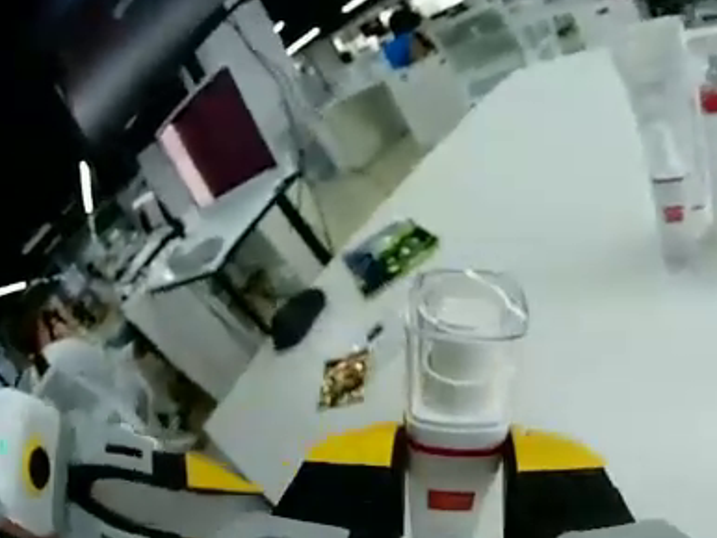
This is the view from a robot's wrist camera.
When pixel <623, 51> and pixel <195, 429> are compared by camera distance, the farther is pixel <195, 429>.
Of the two, pixel <470, 19> and pixel <628, 371>, the farther is pixel <470, 19>.
Between pixel <623, 51> and pixel <656, 123>, the distance is 5.7 centimetres.
Between pixel <656, 123> and pixel <686, 58>, the one that lies farther from the camera is pixel <656, 123>.
As the crow flies, pixel <686, 58> to pixel <658, 312> is 18.8 centimetres.
Measured from the camera, pixel <658, 312> is 22.5 centimetres away.
